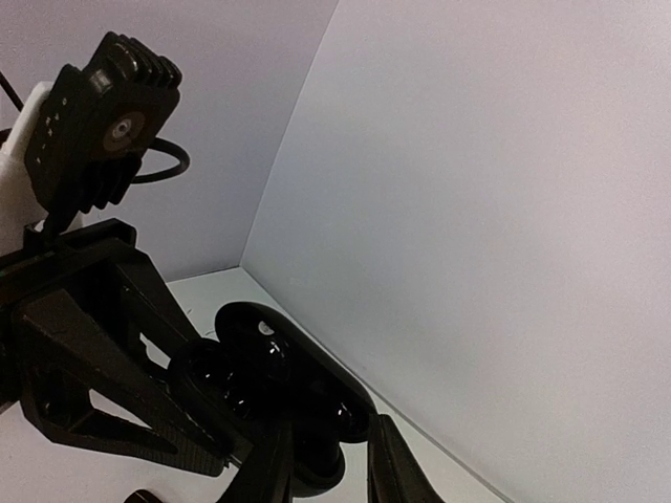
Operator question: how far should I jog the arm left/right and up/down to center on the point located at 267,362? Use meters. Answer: Left by 0.018 m, then up by 0.007 m.
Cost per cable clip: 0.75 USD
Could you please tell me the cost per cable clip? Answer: The cost per cable clip is 0.75 USD.
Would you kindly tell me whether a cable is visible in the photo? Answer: Yes, a cable is visible near the upper left.
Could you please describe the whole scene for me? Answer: A black robotic gripper reaches in from the left, next to a glossy black object with rounded ends and shiny highlights. Behind them are plain, pale walls meeting at a corner above a light surface. Two dark, pointed finger tips also show at the bottom edge of the photo.
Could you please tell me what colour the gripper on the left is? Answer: The gripper on the left is black.
